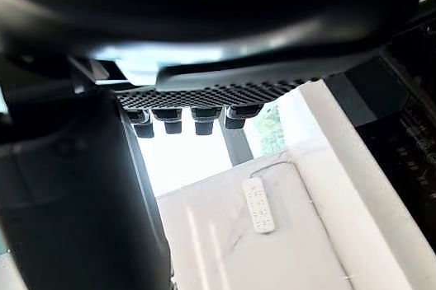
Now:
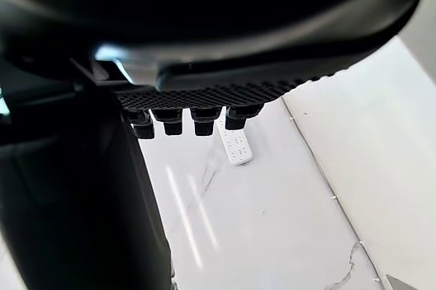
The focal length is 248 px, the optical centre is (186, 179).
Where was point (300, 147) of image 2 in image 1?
[318, 226]
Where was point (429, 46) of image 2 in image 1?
[379, 208]
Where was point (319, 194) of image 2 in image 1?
[333, 272]
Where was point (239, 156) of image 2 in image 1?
[263, 226]
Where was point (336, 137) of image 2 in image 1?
[342, 230]
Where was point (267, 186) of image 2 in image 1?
[286, 257]
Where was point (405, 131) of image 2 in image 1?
[377, 247]
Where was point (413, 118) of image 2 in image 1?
[379, 242]
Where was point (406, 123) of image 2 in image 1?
[377, 243]
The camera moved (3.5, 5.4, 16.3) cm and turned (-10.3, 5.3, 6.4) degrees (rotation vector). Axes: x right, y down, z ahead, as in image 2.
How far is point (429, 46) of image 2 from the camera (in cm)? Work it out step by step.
Same point in image 1: (379, 208)
Lens distortion: too large to triangulate
Estimated depth ≈ 18.8 cm
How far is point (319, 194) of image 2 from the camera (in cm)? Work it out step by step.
Same point in image 1: (333, 272)
Lens distortion: small
Corrected for the turn = (333, 272) rotated by (10.3, -5.3, -6.4) degrees = (304, 207)
Shift in x = 304 − 319 = -15 px
Pixels from centre = 304 − 186 = 118 px
Depth = (focal length × move right − pixels from centre × move ahead) / shift = (248 × 3.5 − 118 × 16.3) / (-15) = (868 − 1923.4) / (-15) = -1055.4 / (-15) = 70.4 cm
